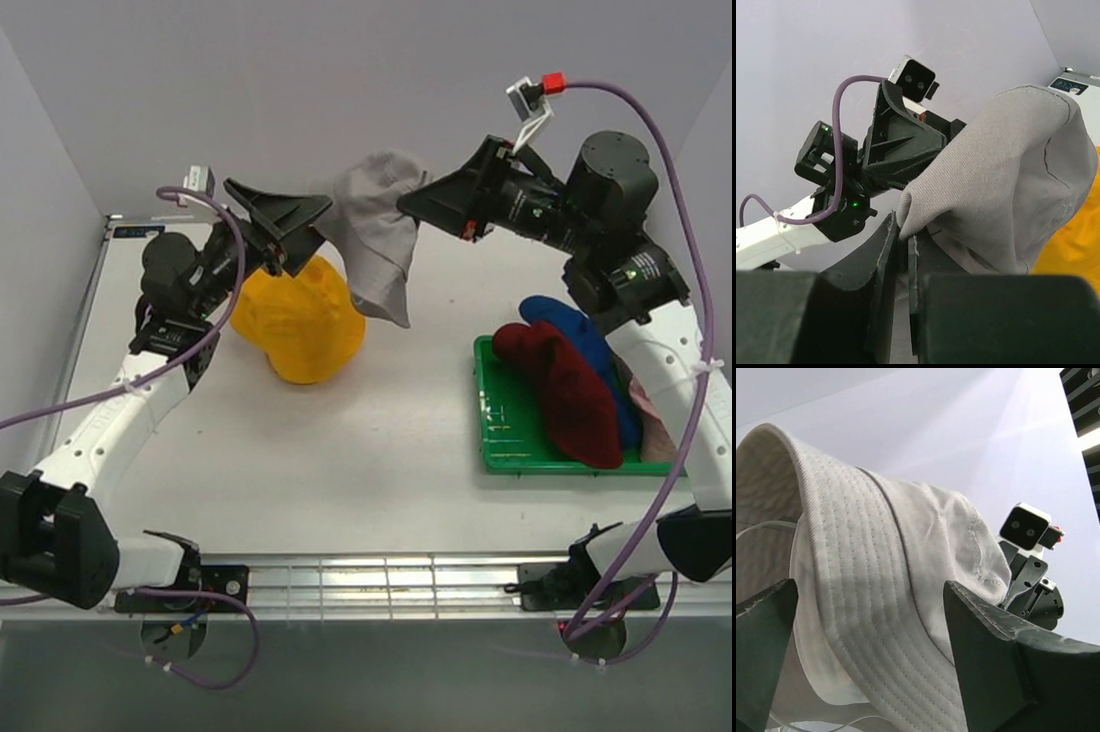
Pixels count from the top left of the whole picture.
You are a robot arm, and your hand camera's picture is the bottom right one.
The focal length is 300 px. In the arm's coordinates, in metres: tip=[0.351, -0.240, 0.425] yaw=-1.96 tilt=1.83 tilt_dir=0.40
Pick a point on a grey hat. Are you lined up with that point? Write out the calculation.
Grey hat: pixel (885, 596)
Spot straight below the gripper: (869, 586)
Offset right in the image ≈ 0.005 m
Offset up in the image ≈ -0.011 m
Image right, in the arm's axes = (cos(yaw), sin(yaw)) = (cos(-1.96), sin(-1.96)) = (-0.379, -0.925)
Image up, in the arm's axes = (-sin(yaw), cos(yaw)) = (0.925, -0.379)
Move = offset right × image right + offset up × image up = 0.005 × (-0.379, -0.925) + (-0.011) × (0.925, -0.379) = (-0.012, 0.000) m
Target = tip + move = (0.351, -0.240) + (-0.012, 0.000) = (0.339, -0.240) m
Length of the move = √((-0.012)² + 0.000²) = 0.012 m
Lined up (within 0.02 m)? 0.012 < 0.02, so yes
